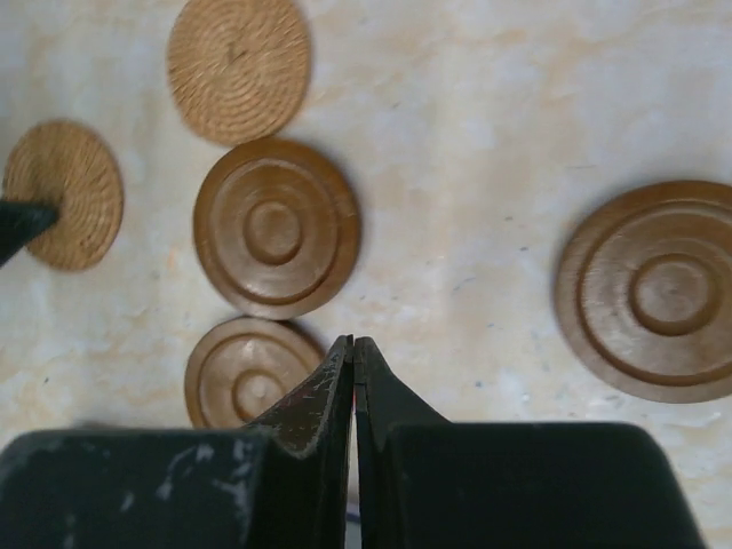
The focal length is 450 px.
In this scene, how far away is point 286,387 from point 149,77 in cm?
22.1

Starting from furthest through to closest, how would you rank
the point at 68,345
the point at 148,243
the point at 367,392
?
the point at 68,345 > the point at 148,243 > the point at 367,392

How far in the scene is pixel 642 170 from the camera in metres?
0.223

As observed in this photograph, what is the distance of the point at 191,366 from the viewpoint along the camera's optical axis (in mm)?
298

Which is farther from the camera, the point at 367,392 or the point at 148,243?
the point at 148,243

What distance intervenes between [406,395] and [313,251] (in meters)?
0.184

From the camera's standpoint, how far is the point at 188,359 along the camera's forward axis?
309mm

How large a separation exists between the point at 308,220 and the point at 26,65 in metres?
0.244

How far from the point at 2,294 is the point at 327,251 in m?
0.280

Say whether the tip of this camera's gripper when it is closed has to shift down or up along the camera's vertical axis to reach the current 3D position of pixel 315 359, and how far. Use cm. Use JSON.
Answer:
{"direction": "down", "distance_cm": 2.9}

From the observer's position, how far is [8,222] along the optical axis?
0.952 ft

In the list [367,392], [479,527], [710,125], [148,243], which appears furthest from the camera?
[148,243]

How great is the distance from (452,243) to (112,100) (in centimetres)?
24.7

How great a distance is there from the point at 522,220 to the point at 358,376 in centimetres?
17.1

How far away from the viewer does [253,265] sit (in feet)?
0.918

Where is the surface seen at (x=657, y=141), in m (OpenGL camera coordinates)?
(0.144, 0.068, -0.220)

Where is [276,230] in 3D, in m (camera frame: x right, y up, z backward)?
(-0.055, 0.029, -0.273)

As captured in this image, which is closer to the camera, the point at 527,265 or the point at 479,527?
the point at 479,527

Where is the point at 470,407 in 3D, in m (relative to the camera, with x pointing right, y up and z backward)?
(0.061, -0.076, -0.261)

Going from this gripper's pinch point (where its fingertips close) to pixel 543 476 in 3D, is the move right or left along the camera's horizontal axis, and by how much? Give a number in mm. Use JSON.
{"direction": "right", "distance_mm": 16}

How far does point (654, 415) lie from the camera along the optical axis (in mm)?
235

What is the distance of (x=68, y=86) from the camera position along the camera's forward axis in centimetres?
30.9

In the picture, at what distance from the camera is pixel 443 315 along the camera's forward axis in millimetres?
259

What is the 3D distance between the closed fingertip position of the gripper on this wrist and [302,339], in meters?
0.132

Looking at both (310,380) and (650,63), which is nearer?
(310,380)

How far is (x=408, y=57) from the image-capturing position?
24.6cm

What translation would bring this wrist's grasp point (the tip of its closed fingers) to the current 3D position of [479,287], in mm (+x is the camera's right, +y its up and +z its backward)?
(68, 15, -102)
